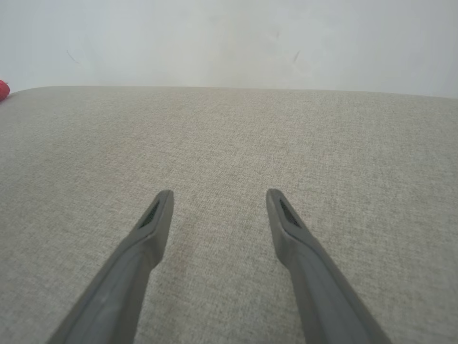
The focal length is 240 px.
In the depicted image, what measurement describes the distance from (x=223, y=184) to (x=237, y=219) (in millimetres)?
30

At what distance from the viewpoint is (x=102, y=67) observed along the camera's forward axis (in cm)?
57.0

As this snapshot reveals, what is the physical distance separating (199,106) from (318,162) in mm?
141

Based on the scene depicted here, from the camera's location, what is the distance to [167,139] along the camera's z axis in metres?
0.201

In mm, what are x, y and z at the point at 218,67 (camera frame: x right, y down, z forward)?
(-20, -201, 451)

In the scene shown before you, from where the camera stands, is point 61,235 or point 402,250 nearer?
point 402,250

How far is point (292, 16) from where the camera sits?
1.153 ft

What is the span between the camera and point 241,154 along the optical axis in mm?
173

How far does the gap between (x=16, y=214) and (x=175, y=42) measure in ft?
1.365

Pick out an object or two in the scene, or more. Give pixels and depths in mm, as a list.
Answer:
- pale wall [229,43]: 415 mm

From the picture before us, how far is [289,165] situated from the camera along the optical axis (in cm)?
16.0

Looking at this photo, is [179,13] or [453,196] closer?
[453,196]

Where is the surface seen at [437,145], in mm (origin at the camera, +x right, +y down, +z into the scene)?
(144, -18, 159)

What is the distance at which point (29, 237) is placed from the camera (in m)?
0.135

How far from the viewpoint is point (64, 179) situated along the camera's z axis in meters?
0.175

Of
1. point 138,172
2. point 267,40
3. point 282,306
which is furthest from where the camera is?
point 267,40

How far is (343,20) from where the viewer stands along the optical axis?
1.079ft

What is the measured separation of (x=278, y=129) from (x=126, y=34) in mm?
469
